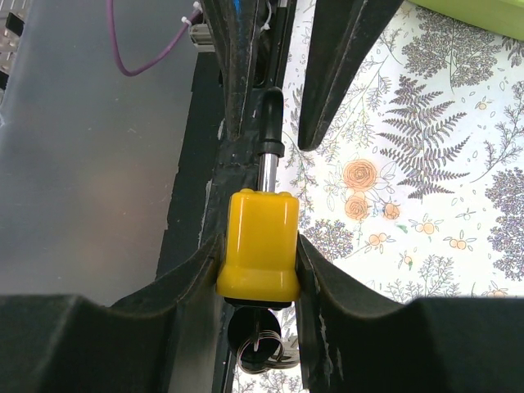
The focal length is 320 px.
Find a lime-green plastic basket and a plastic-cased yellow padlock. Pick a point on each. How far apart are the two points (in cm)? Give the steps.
Lime-green plastic basket: at (501, 16), depth ≈ 34.1 cm
Plastic-cased yellow padlock: at (257, 272), depth ≈ 10.3 cm
Gap across the image ≈ 33.8 cm
Depth gap = 34.1 − 10.3 = 23.8 cm
Straight-line distance = √(gap across the image² + depth gap²) = √(33.8² + 23.8²) = 41.3 cm
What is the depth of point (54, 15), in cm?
58.2
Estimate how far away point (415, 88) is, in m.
0.392
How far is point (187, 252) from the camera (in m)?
0.428
